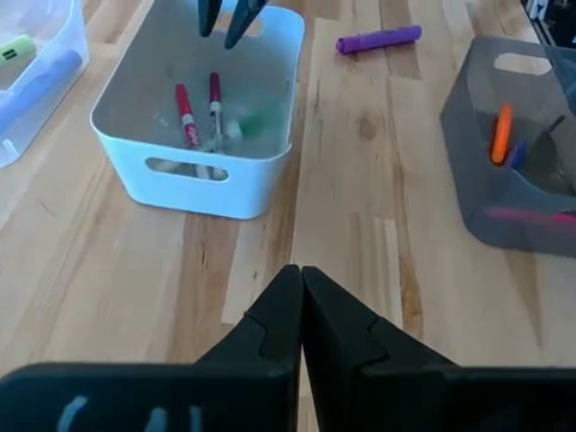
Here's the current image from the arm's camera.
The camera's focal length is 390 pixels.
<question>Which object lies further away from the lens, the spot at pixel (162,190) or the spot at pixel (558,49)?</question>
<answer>spot at pixel (558,49)</answer>
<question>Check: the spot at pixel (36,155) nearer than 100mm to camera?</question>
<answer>no</answer>
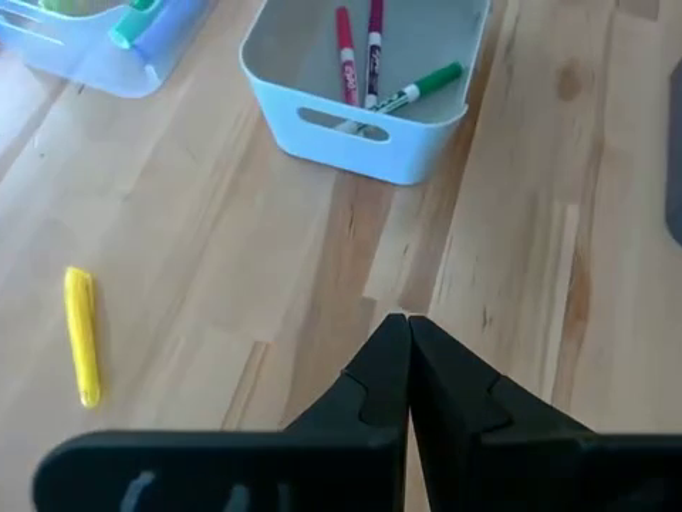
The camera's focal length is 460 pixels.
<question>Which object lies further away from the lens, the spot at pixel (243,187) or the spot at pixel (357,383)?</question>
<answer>spot at pixel (243,187)</answer>
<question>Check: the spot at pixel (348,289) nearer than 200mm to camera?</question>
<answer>no</answer>
